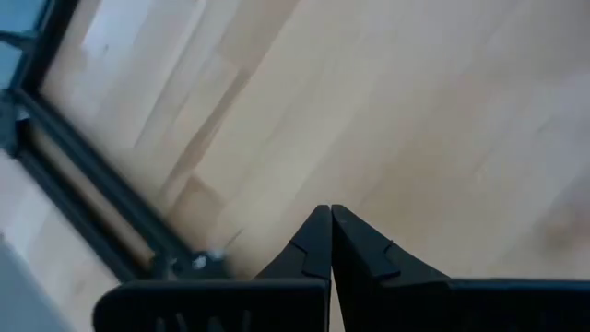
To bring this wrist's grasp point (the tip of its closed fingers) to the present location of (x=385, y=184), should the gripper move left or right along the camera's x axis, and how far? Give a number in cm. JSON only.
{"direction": "right", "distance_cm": 5.6}

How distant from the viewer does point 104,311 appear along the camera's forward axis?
3.6cm

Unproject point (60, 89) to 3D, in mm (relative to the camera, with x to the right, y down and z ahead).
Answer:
(-280, -94, 348)

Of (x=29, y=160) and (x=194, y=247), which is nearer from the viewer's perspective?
(x=194, y=247)

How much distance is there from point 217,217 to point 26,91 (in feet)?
0.946

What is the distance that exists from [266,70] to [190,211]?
5.89 inches

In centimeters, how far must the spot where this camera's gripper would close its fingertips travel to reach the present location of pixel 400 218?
13.0

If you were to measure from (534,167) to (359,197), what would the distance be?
0.379 feet

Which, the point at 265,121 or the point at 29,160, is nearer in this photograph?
the point at 265,121

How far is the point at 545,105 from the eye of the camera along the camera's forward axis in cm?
19.0

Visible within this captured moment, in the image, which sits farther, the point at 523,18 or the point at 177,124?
the point at 177,124

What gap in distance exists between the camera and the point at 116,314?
0.118 feet

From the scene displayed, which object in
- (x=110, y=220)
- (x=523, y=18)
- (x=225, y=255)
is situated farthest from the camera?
(x=110, y=220)

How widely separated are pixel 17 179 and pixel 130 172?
0.598 ft

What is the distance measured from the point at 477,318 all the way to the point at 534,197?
8.03 inches

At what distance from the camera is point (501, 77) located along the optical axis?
197mm

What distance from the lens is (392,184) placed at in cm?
22.2

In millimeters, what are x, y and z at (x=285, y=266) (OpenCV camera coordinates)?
(-3, 20, 62)

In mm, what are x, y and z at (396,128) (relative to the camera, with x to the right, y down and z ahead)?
(73, -30, 221)

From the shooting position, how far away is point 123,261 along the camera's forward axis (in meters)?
0.289

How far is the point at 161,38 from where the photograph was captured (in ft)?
0.968

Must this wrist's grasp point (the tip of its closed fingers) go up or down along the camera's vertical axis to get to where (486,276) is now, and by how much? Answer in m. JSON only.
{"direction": "down", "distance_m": 0.054}

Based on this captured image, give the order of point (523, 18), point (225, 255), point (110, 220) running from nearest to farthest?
point (523, 18) < point (225, 255) < point (110, 220)

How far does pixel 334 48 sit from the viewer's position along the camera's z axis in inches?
9.29

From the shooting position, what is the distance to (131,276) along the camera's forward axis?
0.282 m

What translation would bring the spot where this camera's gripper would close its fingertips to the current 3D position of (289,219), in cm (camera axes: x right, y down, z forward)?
(-1.7, 2.3, 14.1)

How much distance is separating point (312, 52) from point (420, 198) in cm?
14.3
